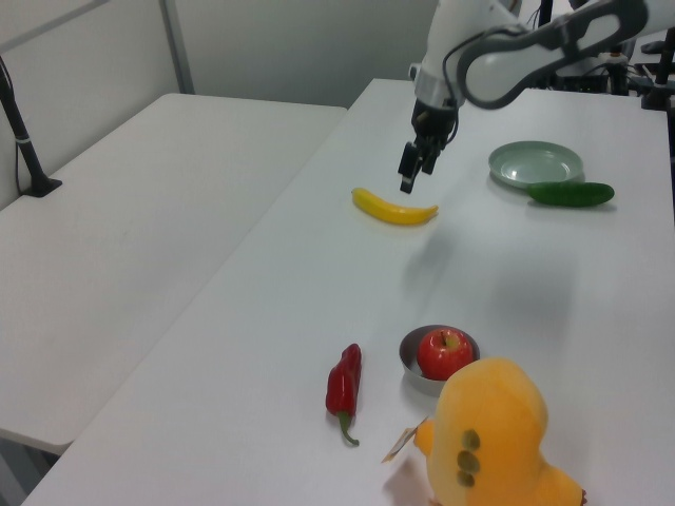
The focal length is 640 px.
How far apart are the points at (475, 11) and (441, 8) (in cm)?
5.3
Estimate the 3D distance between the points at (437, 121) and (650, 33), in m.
0.34
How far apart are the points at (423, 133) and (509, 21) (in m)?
0.23
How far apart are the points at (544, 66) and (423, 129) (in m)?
0.26
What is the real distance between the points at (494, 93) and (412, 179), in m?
0.26
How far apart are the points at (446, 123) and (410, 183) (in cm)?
12.6
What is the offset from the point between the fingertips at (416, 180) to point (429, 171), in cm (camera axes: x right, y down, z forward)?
2.9, -2.1, 2.6
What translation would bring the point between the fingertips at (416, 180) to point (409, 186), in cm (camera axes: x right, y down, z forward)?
-1.7, 1.5, -4.6
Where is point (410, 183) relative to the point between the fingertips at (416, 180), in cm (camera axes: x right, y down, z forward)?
-1.6, 1.1, -5.0
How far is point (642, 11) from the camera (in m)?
0.83
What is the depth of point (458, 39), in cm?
99.1
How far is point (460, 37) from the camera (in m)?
0.99
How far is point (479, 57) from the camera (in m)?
0.91
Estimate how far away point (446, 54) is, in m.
1.01
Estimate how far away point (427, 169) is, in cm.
122.9
